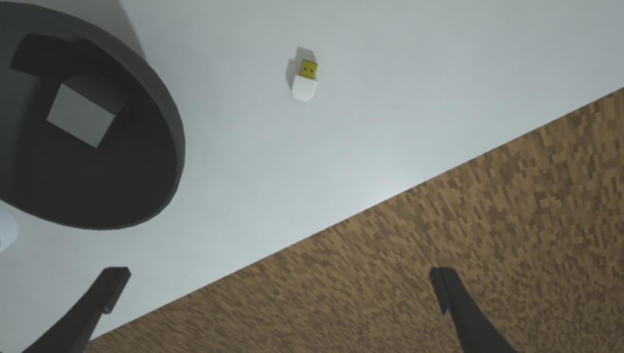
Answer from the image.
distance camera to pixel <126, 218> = 262 mm
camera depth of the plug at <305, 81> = 252 mm
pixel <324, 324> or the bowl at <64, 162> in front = the bowl at <64, 162>
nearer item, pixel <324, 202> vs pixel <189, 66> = pixel <189, 66>
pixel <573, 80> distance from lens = 257 mm
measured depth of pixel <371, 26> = 235 mm
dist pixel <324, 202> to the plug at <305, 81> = 131 mm
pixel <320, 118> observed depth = 277 mm
